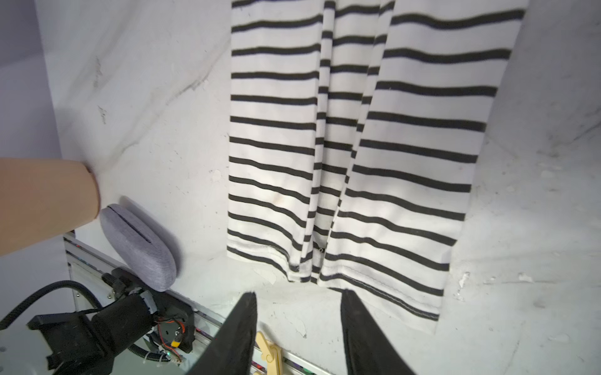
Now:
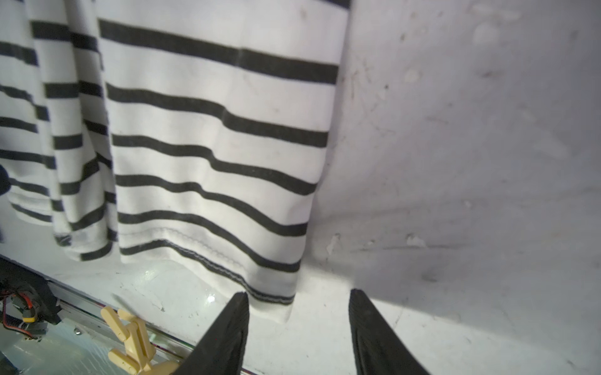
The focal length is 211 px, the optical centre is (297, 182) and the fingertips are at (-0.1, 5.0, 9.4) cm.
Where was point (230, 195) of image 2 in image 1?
[396, 245]
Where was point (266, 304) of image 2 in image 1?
[421, 319]
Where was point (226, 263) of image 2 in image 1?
[388, 290]
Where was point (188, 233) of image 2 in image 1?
[358, 270]
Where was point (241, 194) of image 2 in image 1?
[404, 245]
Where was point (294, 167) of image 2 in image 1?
[444, 230]
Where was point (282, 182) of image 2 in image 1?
[436, 238]
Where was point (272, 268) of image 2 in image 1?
[428, 292]
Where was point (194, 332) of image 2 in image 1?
[329, 358]
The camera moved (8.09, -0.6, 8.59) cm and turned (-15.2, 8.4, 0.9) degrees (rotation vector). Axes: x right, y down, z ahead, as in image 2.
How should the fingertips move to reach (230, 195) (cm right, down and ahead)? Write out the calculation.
Same point in image 1: (396, 245)
Lens distortion: small
Without the rotation = (396, 245) rotated by (15.2, -8.4, -0.9) degrees = (358, 184)
Shift in x = 358 - 230 = 128 px
Pixels from centre = 358 - 297 = 61 px
Depth = (focal length * move right - pixels from centre * move ahead) / shift = (211 * 8.09 - 61 * 8.59) / 128 = (1706.99 - 523.99) / 128 = 1183 / 128 = 9.2 cm
Right of the camera = (x - centre x) * depth / focal length = (230 - 297) * 9.2 / 211 = -2.9 cm
Down from the camera = (y - centre y) * depth / focal length = (195 - 182) * 9.2 / 211 = 0.6 cm
From the fingertips = (right, down, depth) - fingertips = (-2.9, 0.6, 9.2) - (-0.1, 5.0, 9.4) = (-2.8, -4.4, -0.2) cm
Is that point where the fingertips would close? no
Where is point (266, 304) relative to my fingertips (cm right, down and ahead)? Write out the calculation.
Same point in image 1: (421, 319)
Lens distortion: small
Without the rotation = (421, 319) rotated by (15.2, -8.4, -0.9) degrees = (373, 242)
Shift in x = 373 - 266 = 107 px
Pixels from centre = 373 - 297 = 76 px
Depth = (focal length * move right - pixels from centre * move ahead) / shift = (211 * 8.09 - 76 * 8.59) / 107 = (1706.99 - 652.84) / 107 = 1054.15 / 107 = 9.9 cm
Right of the camera: about -1.5 cm
Down from the camera: about 5.4 cm
From the fingertips = (right, down, depth) - fingertips = (-1.5, 5.4, 9.9) - (-0.1, 5.0, 9.4) = (-1.4, 0.4, 0.5) cm
Is that point where the fingertips would close? yes
